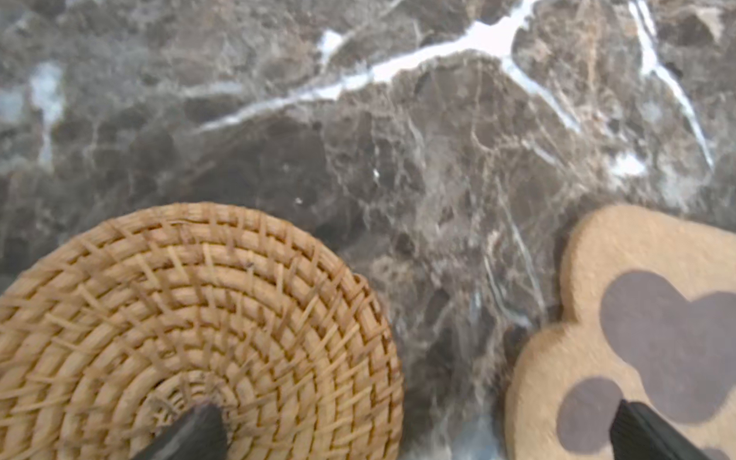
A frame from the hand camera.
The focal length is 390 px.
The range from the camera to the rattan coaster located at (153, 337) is 4.3 inches.
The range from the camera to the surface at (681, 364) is 4.9 inches.
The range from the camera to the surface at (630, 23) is 5.5 inches.
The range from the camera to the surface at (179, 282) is 4.3 inches.
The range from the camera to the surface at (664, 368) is 4.8 inches.
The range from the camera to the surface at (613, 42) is 5.4 inches.
